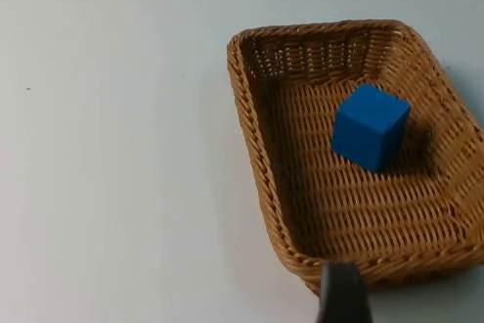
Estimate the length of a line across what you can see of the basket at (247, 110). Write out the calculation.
Real span ≈ 19.8 cm
Edges: (253, 173), (475, 121)
Span in the image = √((475 - 253)² + (173 - 121)²) = 228 px
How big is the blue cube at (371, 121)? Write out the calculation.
Real span ≈ 7.0 cm
Edges: (351, 161), (386, 92)
Span in the image = √((386 - 351)² + (161 - 92)²) = 77 px
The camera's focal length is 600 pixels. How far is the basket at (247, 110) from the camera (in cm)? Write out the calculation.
Distance = focal length · real span / span in the image = 600 · 19.8 / 228 = 52.1 cm
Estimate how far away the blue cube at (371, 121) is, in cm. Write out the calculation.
Distance = focal length · real span / span in the image = 600 · 7.0 / 77 = 54.5 cm
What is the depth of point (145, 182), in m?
0.542
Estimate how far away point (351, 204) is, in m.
0.518
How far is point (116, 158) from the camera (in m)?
0.563
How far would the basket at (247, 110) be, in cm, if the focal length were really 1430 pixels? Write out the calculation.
Distance = focal length · real span / span in the image = 1430 · 19.8 / 228 = 124.2 cm
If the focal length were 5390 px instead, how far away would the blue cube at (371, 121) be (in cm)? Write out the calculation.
Distance = focal length · real span / span in the image = 5390 · 7.0 / 77 = 490.0 cm
